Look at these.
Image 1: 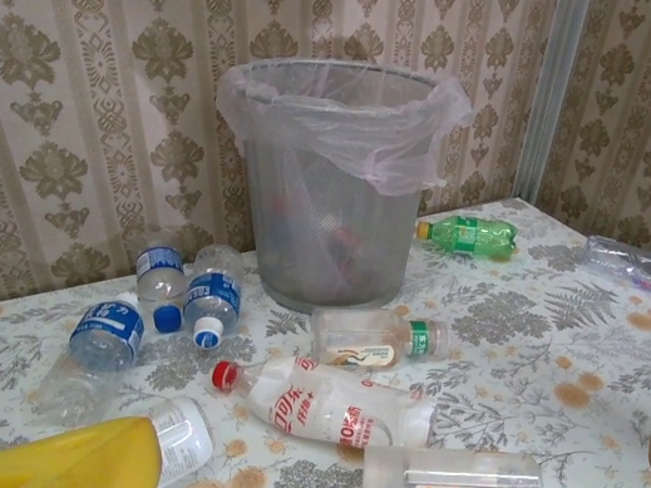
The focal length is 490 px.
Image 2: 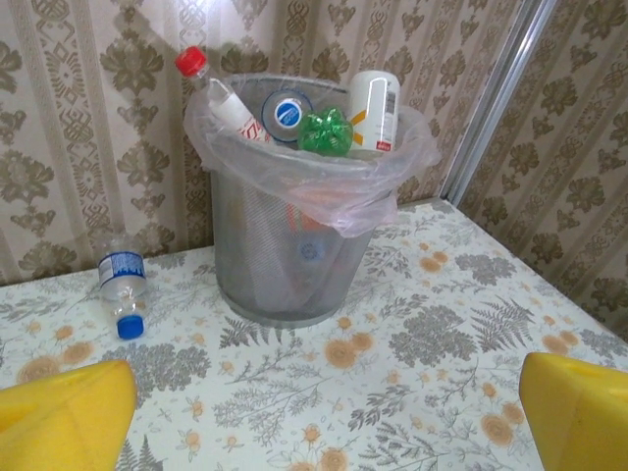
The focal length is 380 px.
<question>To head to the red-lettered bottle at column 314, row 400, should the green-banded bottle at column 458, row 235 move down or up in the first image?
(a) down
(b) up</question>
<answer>(a) down</answer>
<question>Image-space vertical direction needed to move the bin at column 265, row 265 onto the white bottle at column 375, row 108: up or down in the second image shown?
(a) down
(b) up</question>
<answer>(b) up</answer>
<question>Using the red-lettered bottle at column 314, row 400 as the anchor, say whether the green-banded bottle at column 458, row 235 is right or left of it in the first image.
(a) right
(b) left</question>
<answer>(a) right</answer>
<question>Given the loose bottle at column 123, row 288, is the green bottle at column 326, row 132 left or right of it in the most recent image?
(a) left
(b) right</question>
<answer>(b) right</answer>
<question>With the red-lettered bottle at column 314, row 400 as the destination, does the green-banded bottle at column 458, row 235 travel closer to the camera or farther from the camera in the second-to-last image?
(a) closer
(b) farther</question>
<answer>(a) closer</answer>
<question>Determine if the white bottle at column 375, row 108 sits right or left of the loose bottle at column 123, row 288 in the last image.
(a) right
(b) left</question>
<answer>(a) right</answer>
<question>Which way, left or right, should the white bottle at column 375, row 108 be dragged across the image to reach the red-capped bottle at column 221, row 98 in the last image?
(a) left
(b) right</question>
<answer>(a) left</answer>
